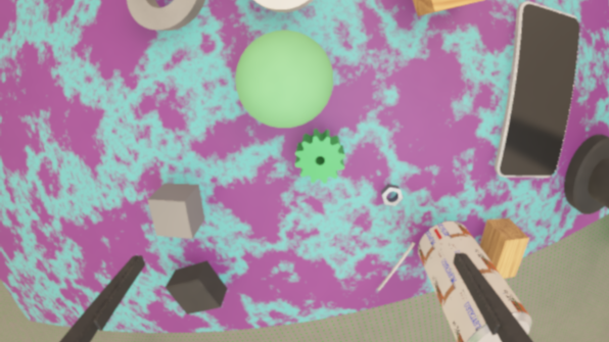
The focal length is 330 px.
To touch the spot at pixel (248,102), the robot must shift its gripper 0.035 m left, 0.028 m up and 0.119 m forward.
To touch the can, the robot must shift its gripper 0.105 m right, 0.103 m down and 0.079 m forward.
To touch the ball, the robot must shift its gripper 0.012 m left, 0.043 m up and 0.110 m forward.
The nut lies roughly 0.197 m from the fingertips.
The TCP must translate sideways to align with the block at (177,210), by 0.108 m left.
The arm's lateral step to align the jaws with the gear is 0.009 m right.
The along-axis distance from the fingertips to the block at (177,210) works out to 0.139 m.
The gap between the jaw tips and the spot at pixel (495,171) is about 0.249 m.
